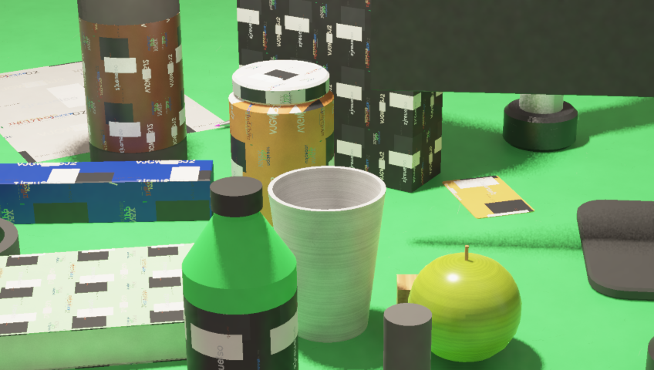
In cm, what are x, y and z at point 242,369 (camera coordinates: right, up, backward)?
(-4.9, -10.6, -73.3)

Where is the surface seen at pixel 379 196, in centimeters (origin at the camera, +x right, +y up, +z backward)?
(3.5, -0.8, -85.5)

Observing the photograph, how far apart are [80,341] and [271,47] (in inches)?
15.86

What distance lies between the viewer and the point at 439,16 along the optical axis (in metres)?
0.953

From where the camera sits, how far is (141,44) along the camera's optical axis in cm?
108.1

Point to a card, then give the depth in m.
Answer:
(487, 196), 1.118 m

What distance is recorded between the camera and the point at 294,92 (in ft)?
3.315

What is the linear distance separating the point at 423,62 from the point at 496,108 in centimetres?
38.8

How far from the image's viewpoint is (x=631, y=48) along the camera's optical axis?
0.947 m

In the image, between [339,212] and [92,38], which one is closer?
[339,212]

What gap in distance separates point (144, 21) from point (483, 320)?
42.5 centimetres

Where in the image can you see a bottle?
[240, 287]

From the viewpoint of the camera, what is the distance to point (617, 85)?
3.145 feet

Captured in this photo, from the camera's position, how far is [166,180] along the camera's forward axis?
106.2 cm

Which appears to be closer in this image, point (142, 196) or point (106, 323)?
point (106, 323)

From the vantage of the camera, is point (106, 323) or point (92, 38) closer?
point (106, 323)

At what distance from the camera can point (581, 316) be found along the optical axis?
3.002 ft

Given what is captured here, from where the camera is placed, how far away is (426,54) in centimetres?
96.5

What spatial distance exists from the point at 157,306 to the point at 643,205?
0.439 metres
